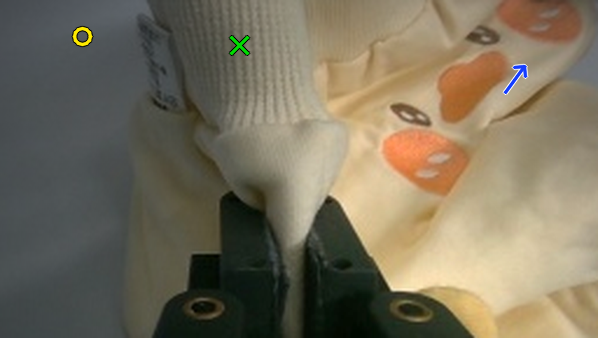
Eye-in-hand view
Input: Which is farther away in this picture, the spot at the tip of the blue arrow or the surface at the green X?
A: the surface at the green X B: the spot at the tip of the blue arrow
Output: B
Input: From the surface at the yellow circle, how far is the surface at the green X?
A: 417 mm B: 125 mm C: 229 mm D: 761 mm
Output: B
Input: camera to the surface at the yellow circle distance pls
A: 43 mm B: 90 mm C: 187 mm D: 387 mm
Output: C
